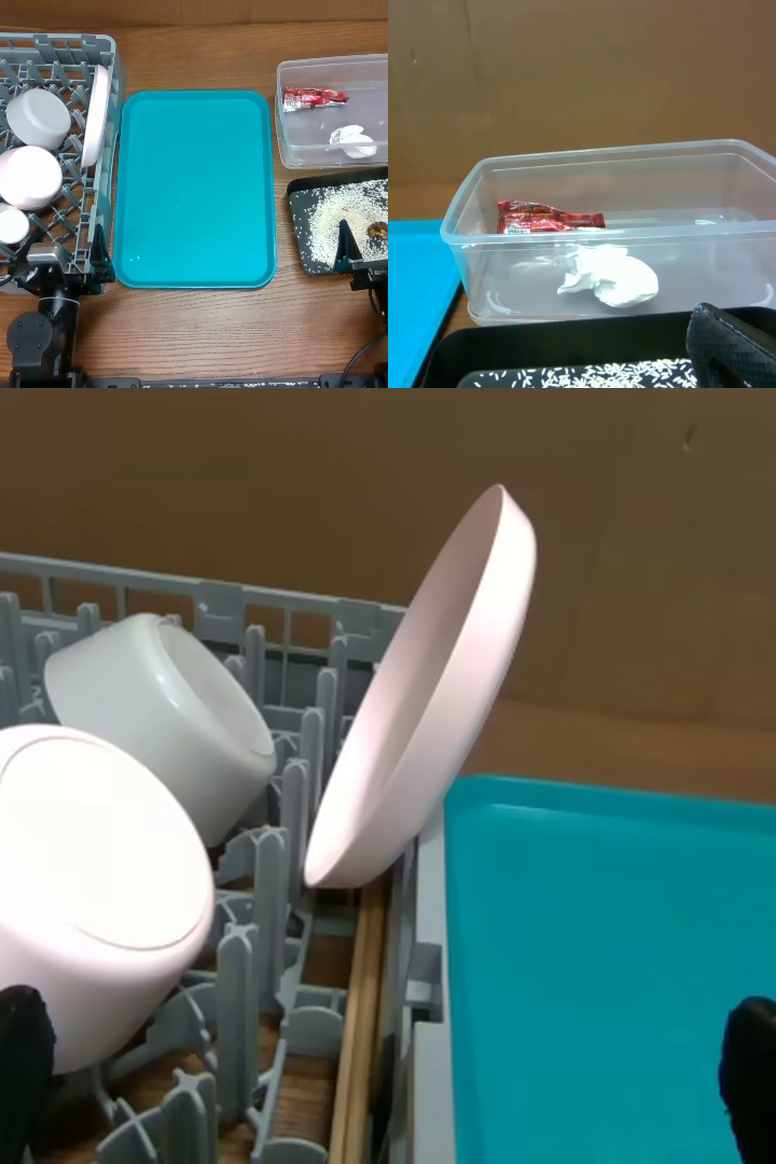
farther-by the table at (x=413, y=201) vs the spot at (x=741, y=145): 14.1 centimeters
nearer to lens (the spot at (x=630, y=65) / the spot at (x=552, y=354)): the spot at (x=552, y=354)
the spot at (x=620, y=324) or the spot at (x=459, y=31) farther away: the spot at (x=459, y=31)
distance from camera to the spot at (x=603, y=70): 55.1 centimeters
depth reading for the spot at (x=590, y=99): 57.0 centimeters
